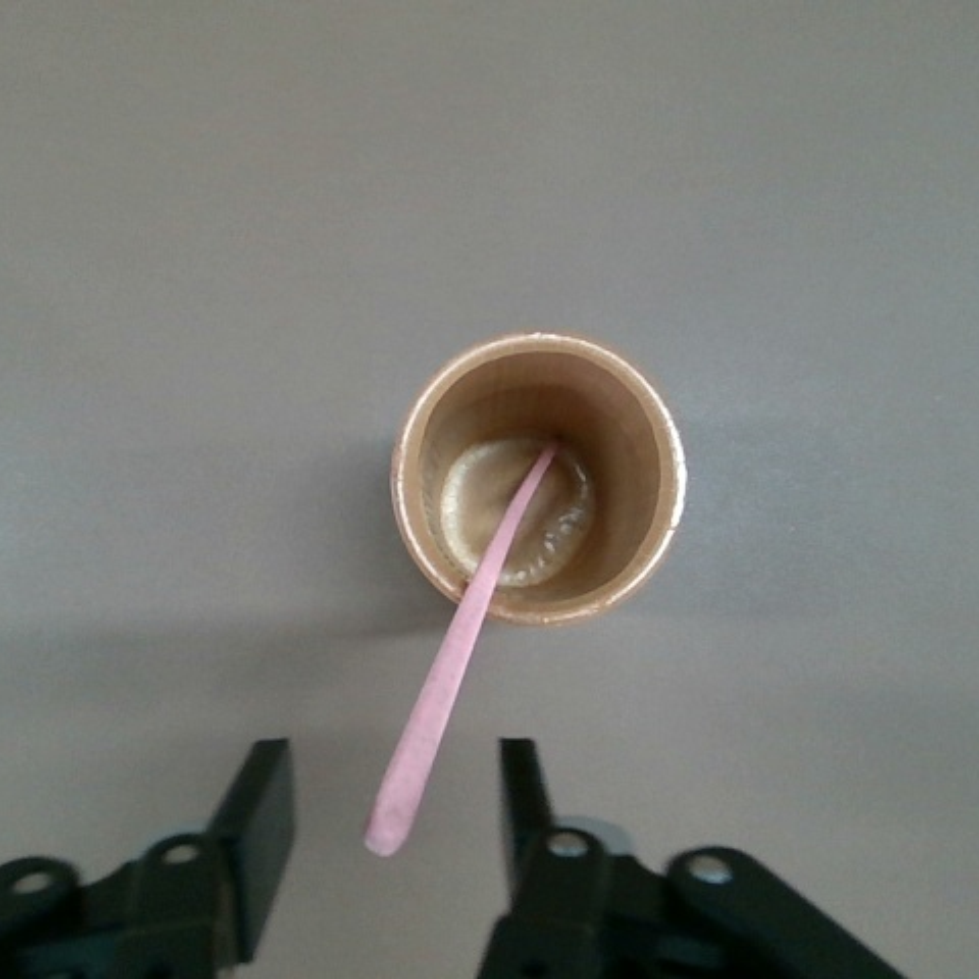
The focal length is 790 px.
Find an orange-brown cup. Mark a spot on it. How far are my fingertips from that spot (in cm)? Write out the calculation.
Where the fingertips would meet: pixel (393, 780), depth ~ 16.4 cm
Orange-brown cup: pixel (667, 510), depth ~ 20.2 cm
Ahead = object depth - fingertip depth = 20.2 - 16.4 = 3.8 cm
Right of the fingertips ~ 6.8 cm
Down from the fingertips ~ -5.5 cm
Distance = sqrt(ahead**2 + right**2 + down**2) = sqrt(3.8**2 + 6.8**2 + (-5.5)**2) = 9.5 cm
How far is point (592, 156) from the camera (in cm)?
34.0
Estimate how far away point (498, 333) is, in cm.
33.5
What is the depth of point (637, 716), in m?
0.318
